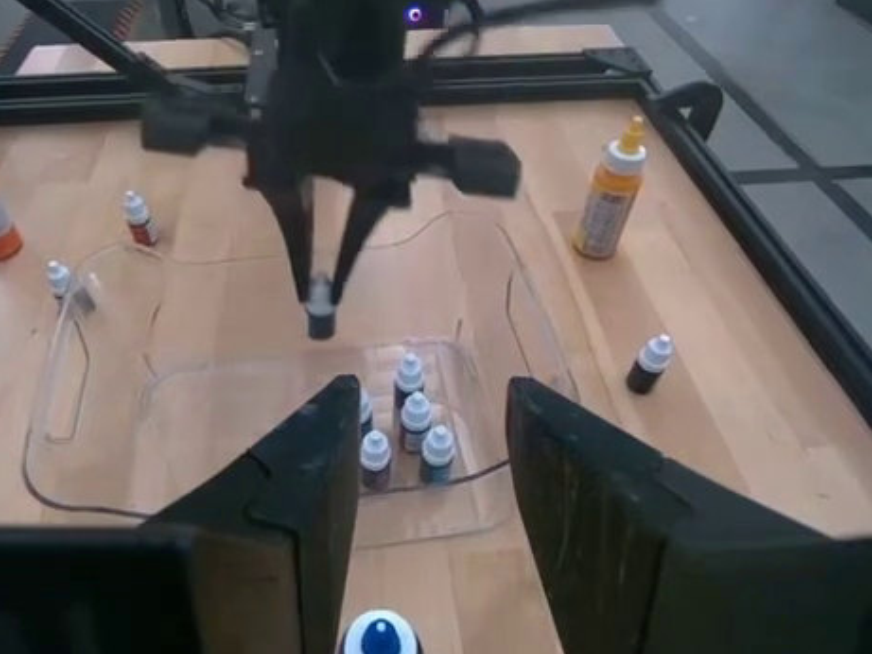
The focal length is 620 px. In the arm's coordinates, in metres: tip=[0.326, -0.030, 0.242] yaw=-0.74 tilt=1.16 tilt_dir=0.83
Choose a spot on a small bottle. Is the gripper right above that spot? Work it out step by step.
Small bottle: pixel (619, 174)
Going straight down, the gripper lands: below the image
Offset right in the image ≈ 0.169 m
Offset up in the image ≈ 0.336 m
Image right, in the arm's axes = (cos(yaw), sin(yaw)) = (cos(-0.74), sin(-0.74)) = (0.738, -0.674)
Image up, in the arm's axes = (-sin(yaw), cos(yaw)) = (0.674, 0.738)
Move = offset right * image right + offset up * image up = 0.169 * (0.738, -0.674) + 0.336 * (0.674, 0.738) = (0.351, 0.134) m
Target = tip + move = (0.326, -0.030) + (0.351, 0.134) = (0.677, 0.104) m
Distance to move = sqrt(0.351^2 + 0.134^2) = 0.376 m
Lined up (within 0.02 m)? 0.376 >= 0.02, so no
